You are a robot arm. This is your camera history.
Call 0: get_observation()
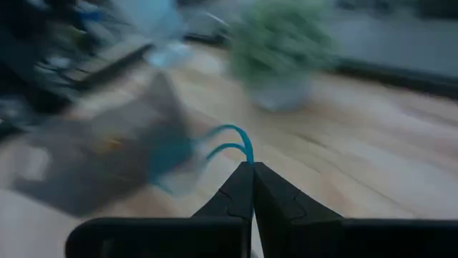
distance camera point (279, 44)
Maybe 0.254m.
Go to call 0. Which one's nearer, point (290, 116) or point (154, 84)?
Should be point (290, 116).
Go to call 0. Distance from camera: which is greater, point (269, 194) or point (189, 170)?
Looks like point (189, 170).
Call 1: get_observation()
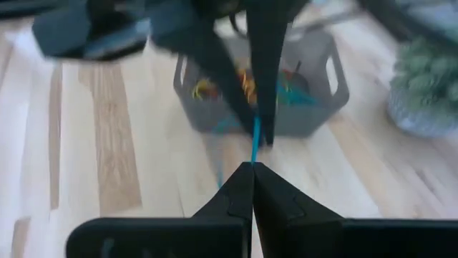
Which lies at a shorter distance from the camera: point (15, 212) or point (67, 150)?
Pretty sure it's point (15, 212).
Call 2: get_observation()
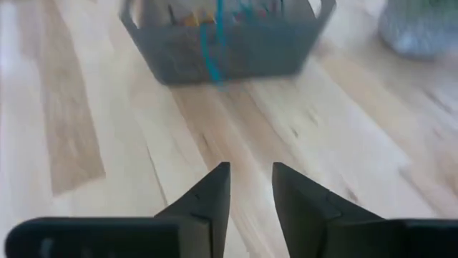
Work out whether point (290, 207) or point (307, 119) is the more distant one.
Point (307, 119) is deeper.
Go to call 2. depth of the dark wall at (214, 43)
It's 0.216m away.
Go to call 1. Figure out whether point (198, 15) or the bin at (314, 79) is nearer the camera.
Point (198, 15) is closer.
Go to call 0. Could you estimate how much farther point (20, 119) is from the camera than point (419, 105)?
About 0.171m.
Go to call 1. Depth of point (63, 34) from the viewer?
Approximately 0.107m.
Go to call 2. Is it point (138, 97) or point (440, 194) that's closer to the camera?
I'd say point (440, 194).
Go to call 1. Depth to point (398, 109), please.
The depth is 0.312m.
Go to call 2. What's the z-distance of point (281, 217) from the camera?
It's roughly 0.094m from the lens.
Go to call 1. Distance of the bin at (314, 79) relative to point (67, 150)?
Looks like 0.360m.
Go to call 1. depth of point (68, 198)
Its depth is about 0.266m.
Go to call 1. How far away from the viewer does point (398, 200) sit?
That's 0.283m.
